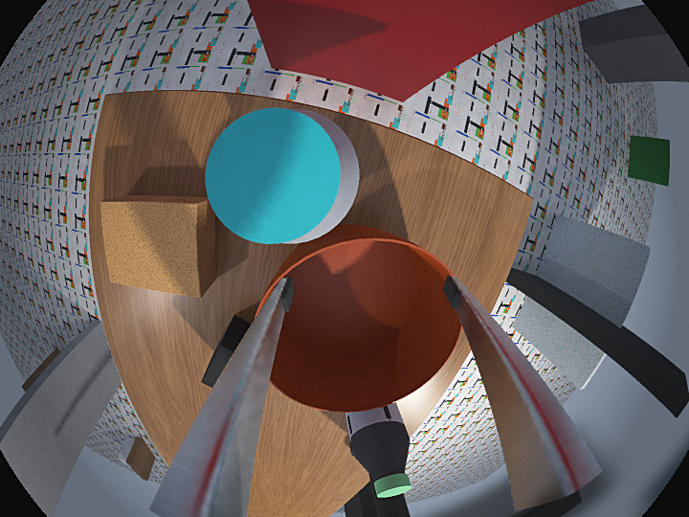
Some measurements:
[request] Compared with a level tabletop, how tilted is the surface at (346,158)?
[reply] 64 degrees
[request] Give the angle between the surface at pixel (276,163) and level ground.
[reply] 0 degrees
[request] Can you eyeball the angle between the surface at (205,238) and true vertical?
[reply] 0 degrees
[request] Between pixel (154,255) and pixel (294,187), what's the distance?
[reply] 186 millimeters
